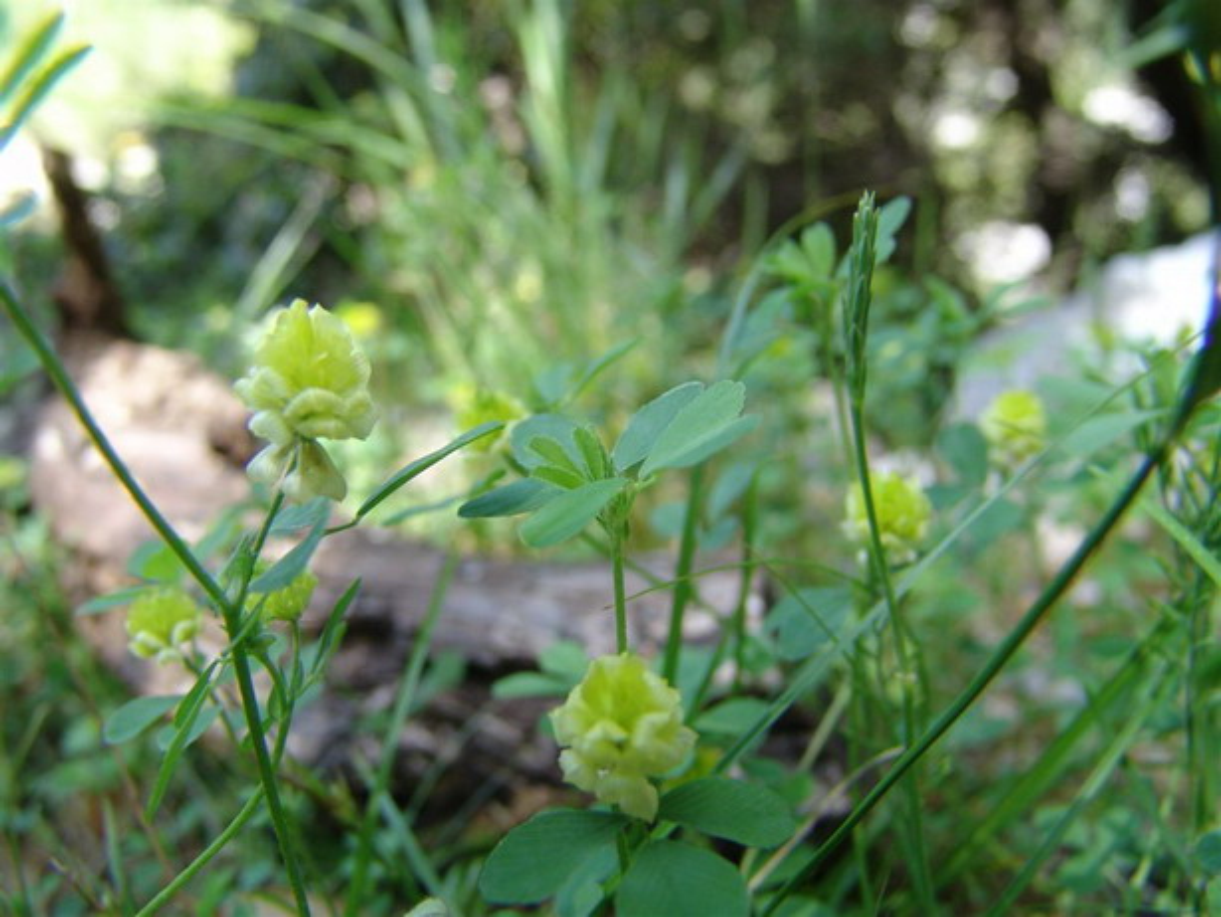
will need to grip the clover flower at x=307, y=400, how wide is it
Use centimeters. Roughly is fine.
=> Best guess: 1cm.
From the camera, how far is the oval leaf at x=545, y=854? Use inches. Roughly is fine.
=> Maybe 4in.
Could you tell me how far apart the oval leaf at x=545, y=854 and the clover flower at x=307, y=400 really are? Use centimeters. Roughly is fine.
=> About 4cm apart.
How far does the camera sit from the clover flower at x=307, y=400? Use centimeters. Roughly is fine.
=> Approximately 10cm.
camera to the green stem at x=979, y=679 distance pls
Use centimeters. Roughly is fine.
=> Around 10cm.
